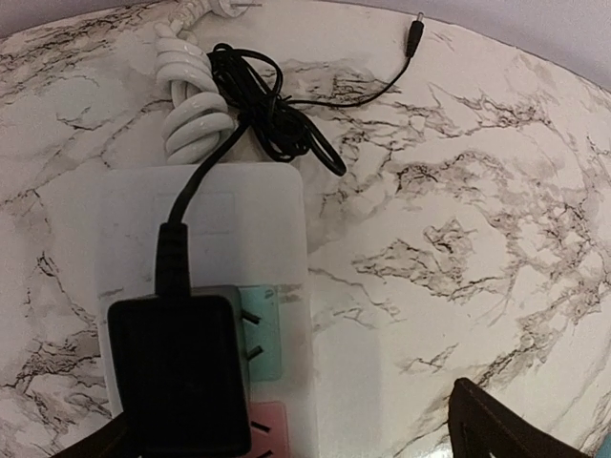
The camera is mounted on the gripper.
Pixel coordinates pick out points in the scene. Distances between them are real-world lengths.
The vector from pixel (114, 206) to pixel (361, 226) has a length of 106 millimetres.
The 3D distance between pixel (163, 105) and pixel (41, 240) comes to 89 millimetres.
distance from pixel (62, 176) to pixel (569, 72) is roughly 404 millimetres
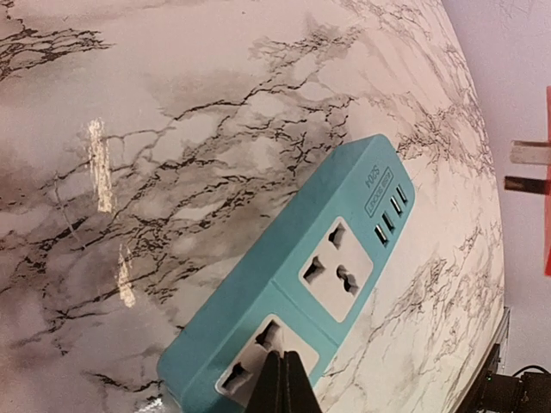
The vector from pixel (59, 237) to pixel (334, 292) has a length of 108 millimetres.
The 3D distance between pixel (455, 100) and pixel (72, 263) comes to 423 millimetres.
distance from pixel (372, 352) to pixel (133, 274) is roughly 157 millimetres
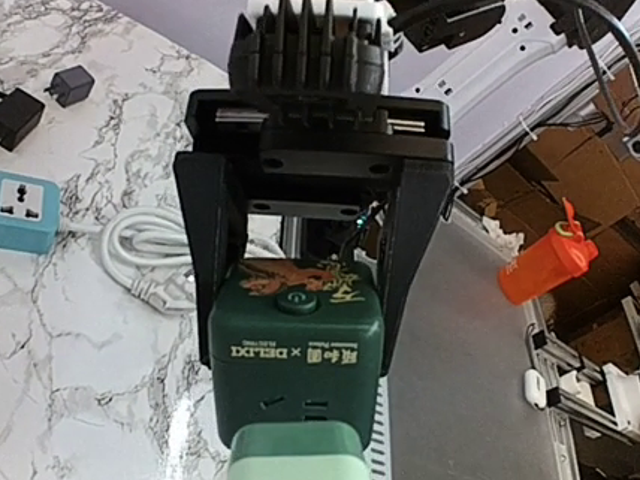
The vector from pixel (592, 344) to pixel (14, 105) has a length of 2966 millimetres.
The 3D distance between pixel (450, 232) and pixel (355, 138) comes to 672 millimetres.
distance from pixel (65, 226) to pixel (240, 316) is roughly 284 millimetres
